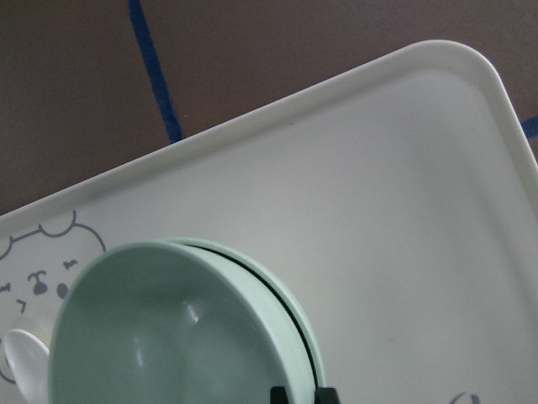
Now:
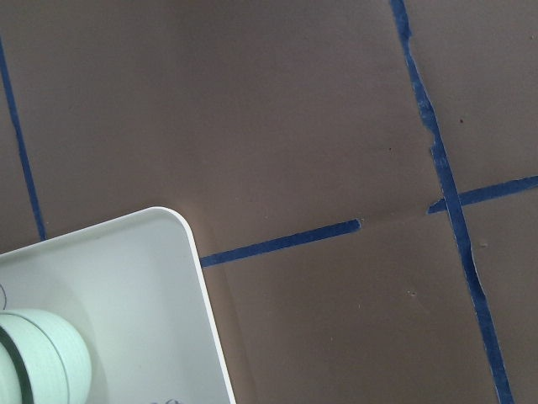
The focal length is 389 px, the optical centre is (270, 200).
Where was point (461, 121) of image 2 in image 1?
out of view
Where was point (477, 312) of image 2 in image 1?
out of view
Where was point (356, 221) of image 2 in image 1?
out of view
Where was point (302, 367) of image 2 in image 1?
out of view
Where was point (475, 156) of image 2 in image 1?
out of view
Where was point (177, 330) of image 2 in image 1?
[470, 263]
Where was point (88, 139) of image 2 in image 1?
out of view
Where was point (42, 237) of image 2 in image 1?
[175, 141]
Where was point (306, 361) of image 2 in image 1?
out of view
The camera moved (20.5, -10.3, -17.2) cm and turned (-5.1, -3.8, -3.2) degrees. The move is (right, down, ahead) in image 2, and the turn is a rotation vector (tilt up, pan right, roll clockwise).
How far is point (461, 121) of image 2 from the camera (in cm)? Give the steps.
Same point in image 1: out of view, so can't triangulate
Estimated depth: about 29.8 cm
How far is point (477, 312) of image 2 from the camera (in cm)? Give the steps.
Same point in image 1: out of view, so can't triangulate
Estimated depth: about 29.8 cm
